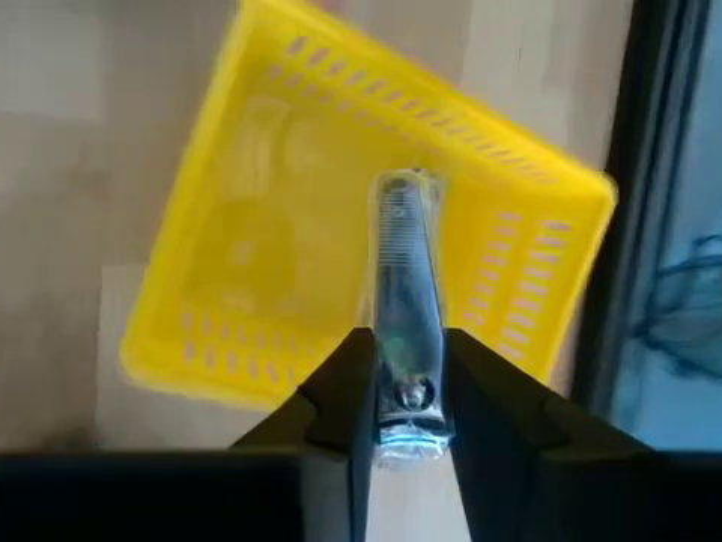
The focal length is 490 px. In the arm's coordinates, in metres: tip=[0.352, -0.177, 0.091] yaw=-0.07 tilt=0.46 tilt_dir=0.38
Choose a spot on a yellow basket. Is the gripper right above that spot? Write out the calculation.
Yellow basket: pixel (262, 285)
Where the gripper would land: (292, 278)
Offset right in the picture ≈ -0.012 m
Offset up in the picture ≈ -0.002 m
Picture right, in the arm's axes = (cos(yaw), sin(yaw)) = (cos(-0.07), sin(-0.07)) = (0.998, -0.070)
Picture up, in the arm's axes = (-sin(yaw), cos(yaw)) = (0.070, 0.998)
Move = offset right × picture right + offset up × picture up = -0.012 × (0.998, -0.070) + (-0.002) × (0.070, 0.998) = (-0.012, -0.001) m
Goal = tip + move = (0.352, -0.177) + (-0.012, -0.001) = (0.340, -0.178) m
Length of the move = √((-0.012)² + (-0.001)²) = 0.012 m
Lined up (within 0.02 m)? 0.012 < 0.02, so yes
